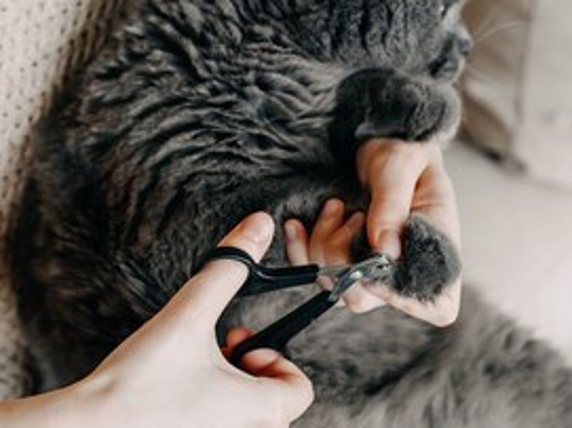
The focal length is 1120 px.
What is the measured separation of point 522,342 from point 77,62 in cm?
50

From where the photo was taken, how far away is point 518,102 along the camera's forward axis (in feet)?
4.34

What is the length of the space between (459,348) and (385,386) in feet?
0.30

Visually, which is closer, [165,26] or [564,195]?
[165,26]

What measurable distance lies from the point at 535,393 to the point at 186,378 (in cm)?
45

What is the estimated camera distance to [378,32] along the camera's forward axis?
1.06m

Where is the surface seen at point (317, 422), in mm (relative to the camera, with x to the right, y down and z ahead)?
(27, 180, 958)

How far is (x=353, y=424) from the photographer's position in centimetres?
97

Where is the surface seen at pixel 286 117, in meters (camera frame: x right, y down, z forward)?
(0.00, -0.08, 1.00)

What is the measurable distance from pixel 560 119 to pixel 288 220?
522mm

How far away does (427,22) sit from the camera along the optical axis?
1.09 metres

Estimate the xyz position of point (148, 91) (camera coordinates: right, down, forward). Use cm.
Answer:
(-12, -10, 98)

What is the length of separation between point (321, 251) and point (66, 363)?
268mm

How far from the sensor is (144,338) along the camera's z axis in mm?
741

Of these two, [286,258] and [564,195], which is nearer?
[286,258]

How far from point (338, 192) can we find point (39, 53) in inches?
11.1

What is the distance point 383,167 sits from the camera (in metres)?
0.90

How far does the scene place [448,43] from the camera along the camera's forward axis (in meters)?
1.11

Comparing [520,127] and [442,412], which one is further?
[520,127]

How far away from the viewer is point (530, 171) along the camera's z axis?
137cm

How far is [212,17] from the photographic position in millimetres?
1007
